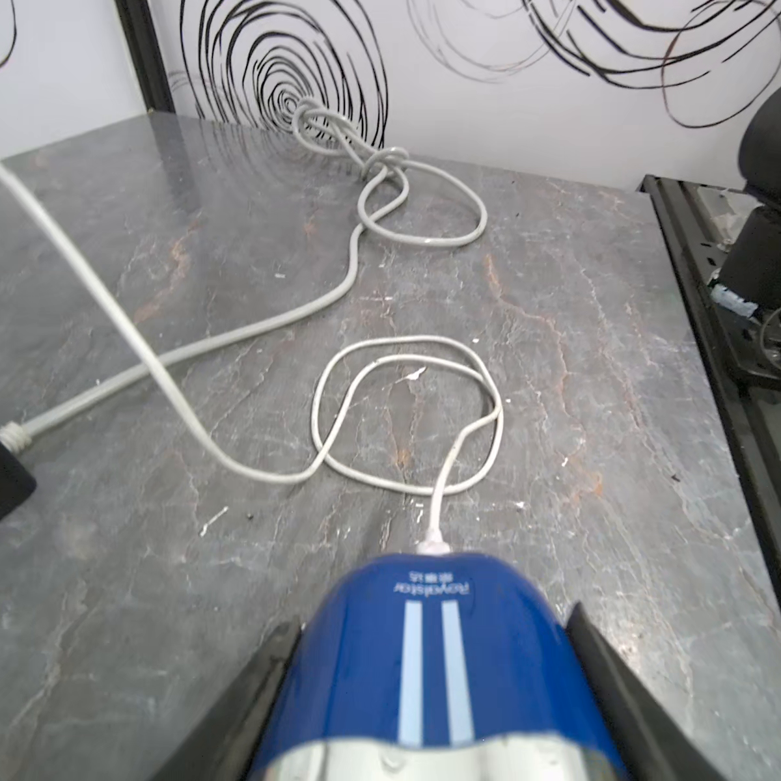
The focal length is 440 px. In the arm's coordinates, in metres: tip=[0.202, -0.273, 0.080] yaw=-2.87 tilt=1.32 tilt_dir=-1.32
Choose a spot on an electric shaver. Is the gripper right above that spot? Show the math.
Electric shaver: at (432, 662)
Where the gripper would land: (431, 641)
Error right in the picture ≈ -0.002 m
Error up in the picture ≈ -0.011 m
Picture right, in the arm's axes = (cos(yaw), sin(yaw)) = (cos(-2.87), sin(-2.87)) = (-0.963, -0.268)
Picture up, in the arm's axes = (-sin(yaw), cos(yaw)) = (0.268, -0.963)
Move = error right × picture right + error up × picture up = -0.002 × (-0.963, -0.268) + (-0.011) × (0.268, -0.963) = (-0.001, 0.011) m
Goal = tip + move = (0.202, -0.273) + (-0.001, 0.011) = (0.201, -0.262) m
Length of the move = √((-0.001)² + 0.011²) = 0.011 m
Lined up (within 0.02 m)? 0.011 < 0.02, so yes
